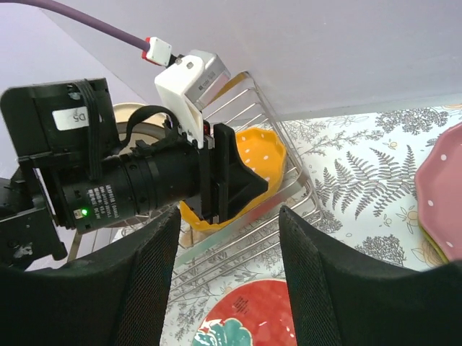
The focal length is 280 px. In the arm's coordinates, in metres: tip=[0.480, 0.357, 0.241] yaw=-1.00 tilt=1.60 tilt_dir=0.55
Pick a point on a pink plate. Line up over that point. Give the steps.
Pink plate: pixel (438, 176)
Where the gripper would land: (359, 313)
Gap right in the image ≈ 0.117 m
Gap up in the image ≈ 0.099 m
Image right, in the arm's axes = (cos(yaw), sin(yaw)) = (cos(-1.00), sin(-1.00)) = (0.540, -0.841)
Image up, in the arm's axes = (-sin(yaw), cos(yaw)) = (0.841, 0.540)
Move = gap right × image right + gap up × image up = 0.117 × (0.540, -0.841) + 0.099 × (0.841, 0.540) = (0.146, -0.045) m
Target = tip + move = (0.480, 0.357) + (0.146, -0.045) = (0.626, 0.312) m
Length of the move = √(0.146² + (-0.045)²) = 0.153 m
Lined up already (within 0.02 m)? 0.153 ≥ 0.02, so no
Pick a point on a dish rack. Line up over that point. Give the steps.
Dish rack: pixel (249, 237)
Where the gripper would land: (359, 313)
Gap right in the image ≈ -0.122 m
Gap up in the image ≈ 0.125 m
Image right, in the arm's axes = (cos(yaw), sin(yaw)) = (cos(-1.00), sin(-1.00)) = (0.540, -0.841)
Image up, in the arm's axes = (-sin(yaw), cos(yaw)) = (0.841, 0.540)
Move = gap right × image right + gap up × image up = -0.122 × (0.540, -0.841) + 0.125 × (0.841, 0.540) = (0.039, 0.170) m
Target = tip + move = (0.480, 0.357) + (0.039, 0.170) = (0.519, 0.527) m
Length of the move = √(0.039² + 0.170²) = 0.174 m
Lined up already (within 0.02 m)? 0.174 ≥ 0.02, so no
